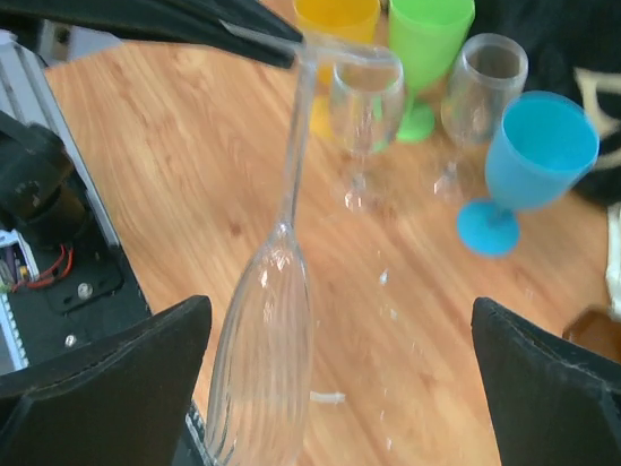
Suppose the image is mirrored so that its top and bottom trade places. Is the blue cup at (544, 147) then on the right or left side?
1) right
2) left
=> 1
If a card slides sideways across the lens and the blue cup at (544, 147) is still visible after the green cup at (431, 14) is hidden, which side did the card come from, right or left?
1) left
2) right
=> 1
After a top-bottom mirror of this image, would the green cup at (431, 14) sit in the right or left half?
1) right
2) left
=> 1
